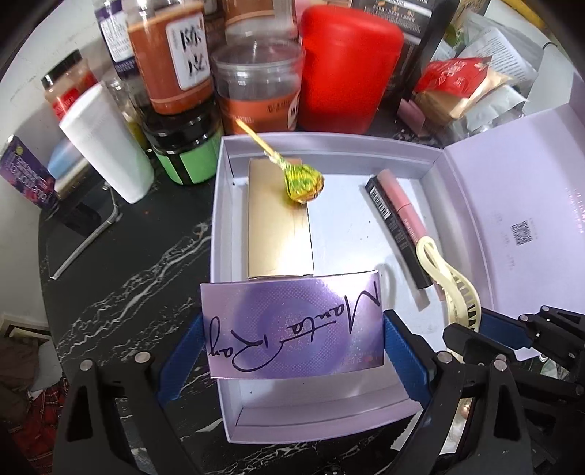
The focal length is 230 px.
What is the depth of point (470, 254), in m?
0.159
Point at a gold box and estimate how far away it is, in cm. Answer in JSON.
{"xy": [279, 235], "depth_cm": 15.3}
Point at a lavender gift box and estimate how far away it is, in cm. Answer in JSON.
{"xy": [299, 327], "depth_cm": 9.7}
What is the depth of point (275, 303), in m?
0.099
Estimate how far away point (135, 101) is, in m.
0.150
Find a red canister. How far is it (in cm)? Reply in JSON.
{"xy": [333, 68], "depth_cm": 15.0}
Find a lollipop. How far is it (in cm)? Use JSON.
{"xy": [303, 180], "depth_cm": 14.3}
